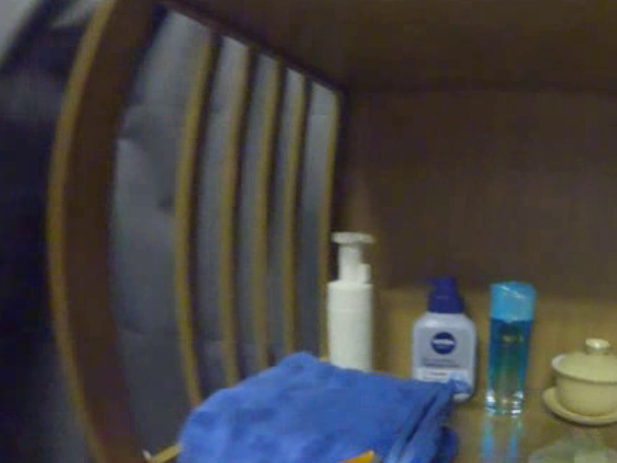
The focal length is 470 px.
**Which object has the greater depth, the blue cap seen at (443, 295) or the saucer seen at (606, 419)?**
The blue cap.

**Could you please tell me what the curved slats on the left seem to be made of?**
The curved slats seem to be made of wood.

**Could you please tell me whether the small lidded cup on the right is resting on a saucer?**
Yes, it is.

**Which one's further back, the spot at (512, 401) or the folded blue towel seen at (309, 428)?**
The spot at (512, 401).

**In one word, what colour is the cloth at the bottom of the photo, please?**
Blue

